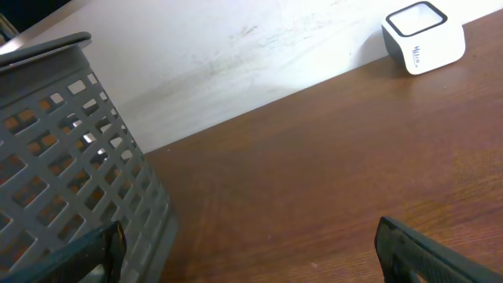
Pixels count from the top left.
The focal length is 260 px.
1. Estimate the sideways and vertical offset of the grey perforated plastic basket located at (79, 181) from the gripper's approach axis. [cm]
16.7 cm left, 7.0 cm down.
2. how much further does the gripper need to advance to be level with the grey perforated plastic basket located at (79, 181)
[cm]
13.1 cm.
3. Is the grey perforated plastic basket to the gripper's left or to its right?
Left.
